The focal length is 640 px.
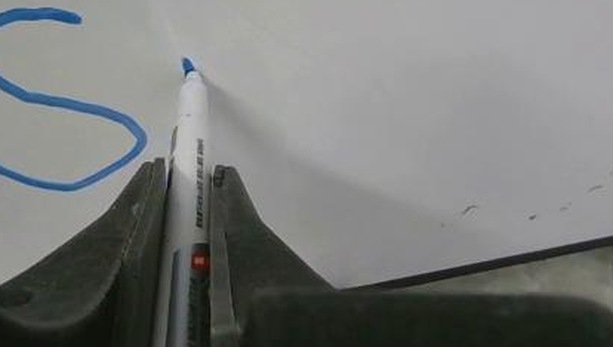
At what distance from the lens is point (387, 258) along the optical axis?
27.0 centimetres

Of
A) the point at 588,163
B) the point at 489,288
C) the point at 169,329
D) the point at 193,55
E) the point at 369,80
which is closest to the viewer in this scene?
the point at 169,329

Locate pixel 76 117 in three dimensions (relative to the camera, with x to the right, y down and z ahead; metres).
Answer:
(-0.069, -0.016, 0.185)

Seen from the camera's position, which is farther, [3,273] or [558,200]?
[558,200]

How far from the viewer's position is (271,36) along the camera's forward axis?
0.621 ft

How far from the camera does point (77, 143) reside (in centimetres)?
19.1

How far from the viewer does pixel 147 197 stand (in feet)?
0.384

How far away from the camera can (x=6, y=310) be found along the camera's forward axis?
65 mm

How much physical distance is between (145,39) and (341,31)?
0.059 m

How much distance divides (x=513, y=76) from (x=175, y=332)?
0.537 ft

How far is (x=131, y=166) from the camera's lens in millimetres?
204

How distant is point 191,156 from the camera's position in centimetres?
14.5

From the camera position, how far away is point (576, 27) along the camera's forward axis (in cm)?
22.0

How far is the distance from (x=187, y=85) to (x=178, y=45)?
13 millimetres

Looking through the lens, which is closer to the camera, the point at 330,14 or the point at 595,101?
the point at 330,14

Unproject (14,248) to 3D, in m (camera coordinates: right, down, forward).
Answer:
(-0.100, 0.026, 0.211)

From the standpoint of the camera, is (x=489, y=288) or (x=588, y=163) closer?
(x=588, y=163)

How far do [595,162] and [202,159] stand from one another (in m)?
0.183

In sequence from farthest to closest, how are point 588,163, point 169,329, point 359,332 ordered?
point 588,163 > point 169,329 > point 359,332

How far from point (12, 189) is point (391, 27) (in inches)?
5.08

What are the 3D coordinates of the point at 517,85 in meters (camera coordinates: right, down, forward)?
(0.071, -0.031, 0.229)

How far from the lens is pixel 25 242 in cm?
21.1
